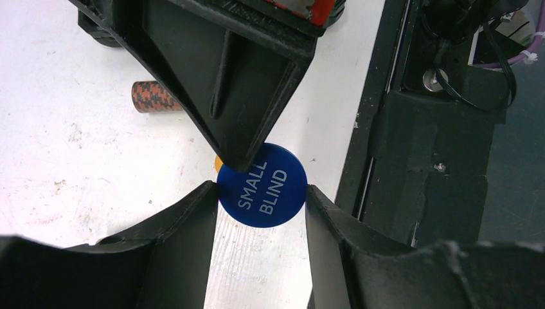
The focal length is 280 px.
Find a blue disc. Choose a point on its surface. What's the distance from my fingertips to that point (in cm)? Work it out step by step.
Where the fingertips would meet: at (261, 189), depth ≈ 14.9 cm
Blue disc: at (261, 193), depth ≈ 14.8 cm
Ahead = object depth − fingertip depth = 14.8 − 14.9 = -0.1 cm
Right of the fingertips ≈ 0.0 cm
Down from the fingertips ≈ 0.2 cm
Straight-line distance = √(ahead² + right² + down²) = √((-0.1)² + 0.0² + 0.2²) = 0.2 cm
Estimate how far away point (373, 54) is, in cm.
35.5
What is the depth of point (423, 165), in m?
0.332
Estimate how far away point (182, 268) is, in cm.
8.8
